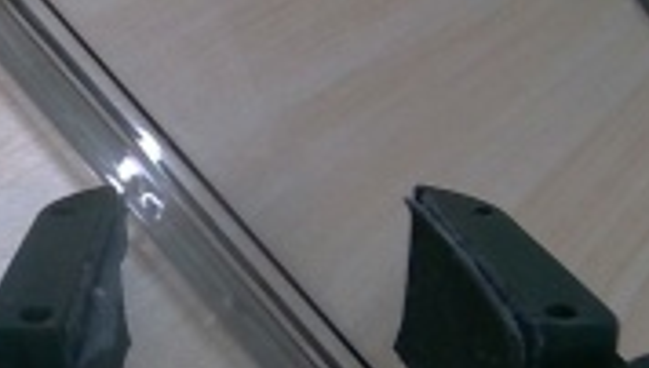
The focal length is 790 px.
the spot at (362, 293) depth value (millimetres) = 136
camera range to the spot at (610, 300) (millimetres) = 157
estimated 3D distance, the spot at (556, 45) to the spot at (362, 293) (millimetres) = 81
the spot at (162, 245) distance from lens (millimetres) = 124
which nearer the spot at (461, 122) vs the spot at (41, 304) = spot at (41, 304)
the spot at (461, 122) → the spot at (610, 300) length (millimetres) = 43
